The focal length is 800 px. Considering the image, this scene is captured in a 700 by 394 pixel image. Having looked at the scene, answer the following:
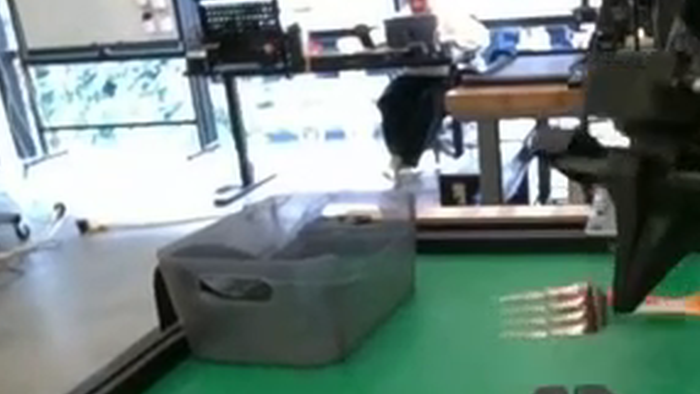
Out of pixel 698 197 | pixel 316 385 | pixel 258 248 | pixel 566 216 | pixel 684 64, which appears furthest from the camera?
pixel 566 216

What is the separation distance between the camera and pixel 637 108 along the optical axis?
40.3cm

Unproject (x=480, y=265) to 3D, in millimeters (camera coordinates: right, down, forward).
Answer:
(122, 63, 728)

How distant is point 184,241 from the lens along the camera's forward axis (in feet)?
2.08

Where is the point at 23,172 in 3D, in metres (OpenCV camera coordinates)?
(-1.792, -0.116, 4.874)

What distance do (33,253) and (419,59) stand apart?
2.22 meters

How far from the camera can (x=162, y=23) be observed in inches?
185.86

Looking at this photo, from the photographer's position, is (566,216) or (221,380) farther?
(566,216)

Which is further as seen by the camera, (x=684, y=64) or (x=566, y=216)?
(x=566, y=216)

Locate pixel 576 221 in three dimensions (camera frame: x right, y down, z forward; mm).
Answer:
(229, 24, 781)

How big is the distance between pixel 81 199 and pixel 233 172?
32.90 inches

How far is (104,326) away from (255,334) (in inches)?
111.53

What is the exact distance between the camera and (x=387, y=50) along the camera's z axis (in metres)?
4.07

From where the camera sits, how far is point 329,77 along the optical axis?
14.058ft

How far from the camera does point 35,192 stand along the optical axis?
4.85 meters

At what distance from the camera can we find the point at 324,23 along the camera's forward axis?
4.49 meters

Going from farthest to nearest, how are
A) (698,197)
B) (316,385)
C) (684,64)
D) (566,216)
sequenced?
(566,216), (316,385), (698,197), (684,64)

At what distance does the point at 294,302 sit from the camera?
21.68 inches

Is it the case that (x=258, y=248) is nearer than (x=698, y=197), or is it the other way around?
(x=698, y=197)

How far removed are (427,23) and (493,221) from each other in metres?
3.30

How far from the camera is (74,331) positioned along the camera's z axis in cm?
322.4

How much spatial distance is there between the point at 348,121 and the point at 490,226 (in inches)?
143.48

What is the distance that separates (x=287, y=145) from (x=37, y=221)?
4.479 feet
